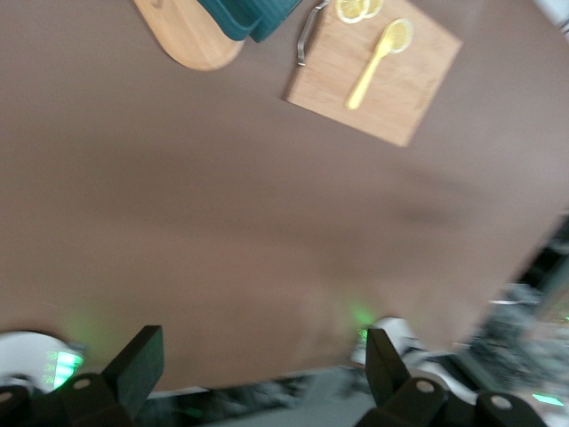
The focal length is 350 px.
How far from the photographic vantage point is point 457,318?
147.3 cm

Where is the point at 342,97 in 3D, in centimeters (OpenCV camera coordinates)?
(10.7, -23.0, 66.1)

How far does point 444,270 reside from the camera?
1208mm

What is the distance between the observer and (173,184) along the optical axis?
621 mm

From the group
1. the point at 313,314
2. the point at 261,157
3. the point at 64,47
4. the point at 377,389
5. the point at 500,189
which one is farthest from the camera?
the point at 500,189

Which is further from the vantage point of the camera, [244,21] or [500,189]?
[500,189]

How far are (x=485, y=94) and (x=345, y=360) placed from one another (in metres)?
0.949

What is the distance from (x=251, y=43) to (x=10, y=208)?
45.6cm

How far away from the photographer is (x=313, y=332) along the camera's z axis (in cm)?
105.2

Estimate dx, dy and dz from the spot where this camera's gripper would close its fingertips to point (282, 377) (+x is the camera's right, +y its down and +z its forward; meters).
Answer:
(-0.006, 0.454, 0.943)

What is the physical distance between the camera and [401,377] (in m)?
0.115

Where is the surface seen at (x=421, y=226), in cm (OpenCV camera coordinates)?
(39.7, 2.7, 101.3)

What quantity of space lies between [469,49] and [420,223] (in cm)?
46.3

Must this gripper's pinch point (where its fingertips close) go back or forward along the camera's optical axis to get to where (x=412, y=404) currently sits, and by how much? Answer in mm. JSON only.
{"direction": "back", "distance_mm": 67}

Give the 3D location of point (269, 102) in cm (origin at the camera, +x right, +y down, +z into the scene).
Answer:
(-3.1, -20.7, 62.1)

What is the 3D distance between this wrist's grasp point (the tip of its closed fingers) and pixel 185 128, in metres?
0.493

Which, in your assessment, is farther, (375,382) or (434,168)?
(434,168)

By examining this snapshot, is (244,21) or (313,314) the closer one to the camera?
(244,21)

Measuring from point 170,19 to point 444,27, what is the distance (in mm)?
542

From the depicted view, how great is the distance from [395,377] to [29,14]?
56.5 centimetres

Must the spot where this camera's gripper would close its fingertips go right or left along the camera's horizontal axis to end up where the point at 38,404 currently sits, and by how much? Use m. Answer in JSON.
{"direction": "left", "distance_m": 0.064}

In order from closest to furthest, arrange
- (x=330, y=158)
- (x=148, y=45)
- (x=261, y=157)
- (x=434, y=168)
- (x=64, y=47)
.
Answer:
(x=64, y=47)
(x=148, y=45)
(x=261, y=157)
(x=330, y=158)
(x=434, y=168)

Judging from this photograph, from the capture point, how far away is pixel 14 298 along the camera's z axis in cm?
60.1

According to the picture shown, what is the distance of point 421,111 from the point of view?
0.769 meters

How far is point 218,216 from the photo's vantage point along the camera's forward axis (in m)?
0.696

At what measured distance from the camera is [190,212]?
66.3 centimetres

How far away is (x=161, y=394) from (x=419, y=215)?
2.795ft
